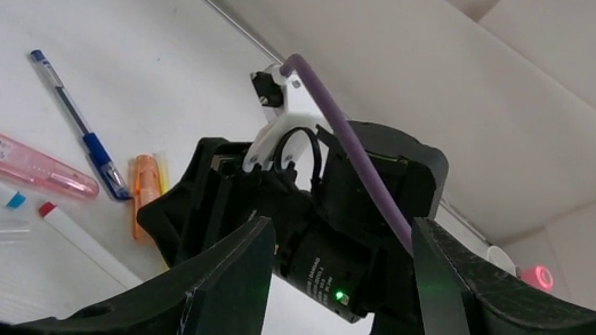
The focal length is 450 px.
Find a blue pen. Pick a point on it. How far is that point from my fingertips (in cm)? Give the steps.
Where the fingertips would meet: at (341, 225), depth: about 14.9 cm
Blue pen: at (101, 159), depth: about 37.4 cm
Forward = object depth - fingertip depth = 37.4 - 14.9 = 22.5 cm
Right of the fingertips: about -21.2 cm
Down from the fingertips: about -3.1 cm
Total distance = sqrt(forward^2 + right^2 + down^2) = sqrt(22.5^2 + (-21.2)^2 + (-3.1)^2) = 31.1 cm
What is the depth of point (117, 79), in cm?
43.3
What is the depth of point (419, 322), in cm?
24.1
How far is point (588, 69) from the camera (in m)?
0.715
